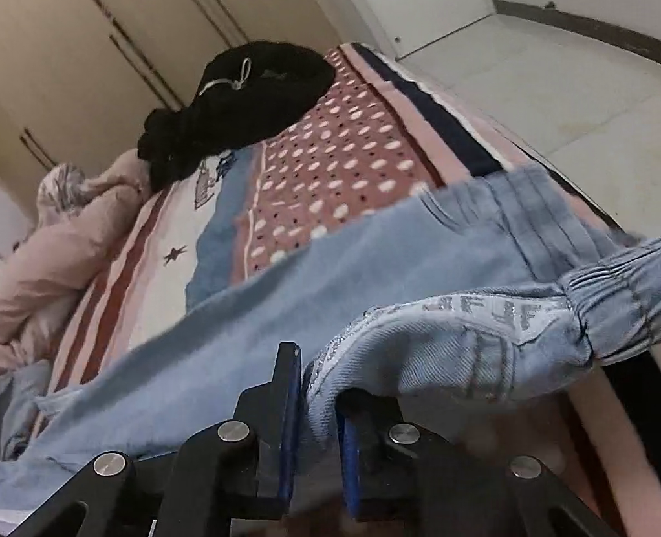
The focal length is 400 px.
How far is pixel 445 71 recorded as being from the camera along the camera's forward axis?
1911 millimetres

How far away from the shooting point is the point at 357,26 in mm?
2174

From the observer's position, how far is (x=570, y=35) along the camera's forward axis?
58.81 inches

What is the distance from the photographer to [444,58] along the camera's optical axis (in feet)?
6.69

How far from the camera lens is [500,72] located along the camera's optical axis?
1614mm

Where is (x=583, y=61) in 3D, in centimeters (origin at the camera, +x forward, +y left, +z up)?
(131.6, -112.5, 88.6)

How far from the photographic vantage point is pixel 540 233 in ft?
0.83

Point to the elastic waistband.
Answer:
(657, 293)

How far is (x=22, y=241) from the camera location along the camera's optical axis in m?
1.90

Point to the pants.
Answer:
[385,280]

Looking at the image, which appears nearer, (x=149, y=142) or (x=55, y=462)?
(x=55, y=462)

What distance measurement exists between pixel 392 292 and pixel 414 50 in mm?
2533

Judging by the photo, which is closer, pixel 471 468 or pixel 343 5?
pixel 471 468

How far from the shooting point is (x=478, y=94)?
1585mm

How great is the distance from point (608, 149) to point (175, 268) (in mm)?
1232

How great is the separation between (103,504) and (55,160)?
241.0 centimetres

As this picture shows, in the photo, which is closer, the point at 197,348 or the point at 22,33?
the point at 197,348

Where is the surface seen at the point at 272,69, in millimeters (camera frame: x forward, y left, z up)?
(811, 126, 444)

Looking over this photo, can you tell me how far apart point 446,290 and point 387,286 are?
0.203ft
